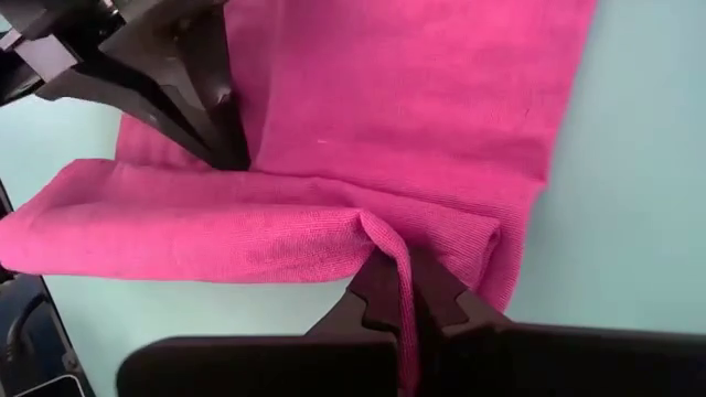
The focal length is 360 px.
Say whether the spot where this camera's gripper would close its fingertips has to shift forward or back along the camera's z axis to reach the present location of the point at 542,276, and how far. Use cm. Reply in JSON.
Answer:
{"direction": "forward", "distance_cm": 3.4}

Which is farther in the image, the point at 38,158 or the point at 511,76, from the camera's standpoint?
the point at 38,158

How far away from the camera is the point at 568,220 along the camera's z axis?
140 mm

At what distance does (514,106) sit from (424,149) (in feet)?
0.114

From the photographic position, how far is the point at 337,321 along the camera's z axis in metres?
0.061

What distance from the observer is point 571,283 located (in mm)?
140

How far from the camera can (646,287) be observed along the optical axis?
129 millimetres

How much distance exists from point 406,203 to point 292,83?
0.258 ft

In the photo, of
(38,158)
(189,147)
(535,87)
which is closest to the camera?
(535,87)

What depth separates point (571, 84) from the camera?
0.130m

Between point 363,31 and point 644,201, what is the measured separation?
12.5 centimetres

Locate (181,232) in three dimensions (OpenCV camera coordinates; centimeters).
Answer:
(-6.8, 1.2, 13.8)

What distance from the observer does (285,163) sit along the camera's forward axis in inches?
6.42

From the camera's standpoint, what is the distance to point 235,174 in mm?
170

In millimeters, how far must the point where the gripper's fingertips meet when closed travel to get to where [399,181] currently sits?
35

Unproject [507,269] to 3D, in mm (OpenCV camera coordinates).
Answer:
(49, 23, 116)

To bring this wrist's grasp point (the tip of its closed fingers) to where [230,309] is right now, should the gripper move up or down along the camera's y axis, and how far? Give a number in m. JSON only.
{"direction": "down", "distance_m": 0.045}

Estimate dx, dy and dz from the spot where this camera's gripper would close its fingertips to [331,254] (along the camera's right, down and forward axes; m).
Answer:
(-0.019, 0.000, 0.014)

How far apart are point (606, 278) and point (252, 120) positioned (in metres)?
0.166

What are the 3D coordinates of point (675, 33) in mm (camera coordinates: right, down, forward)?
(110, -58, 122)

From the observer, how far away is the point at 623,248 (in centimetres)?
13.2

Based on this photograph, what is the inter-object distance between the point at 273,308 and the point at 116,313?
5.20 inches

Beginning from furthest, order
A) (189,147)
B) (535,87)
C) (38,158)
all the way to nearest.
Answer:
(38,158) > (189,147) > (535,87)

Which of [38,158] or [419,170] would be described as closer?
[419,170]

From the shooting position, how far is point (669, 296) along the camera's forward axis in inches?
4.96

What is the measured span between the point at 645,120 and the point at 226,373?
156mm
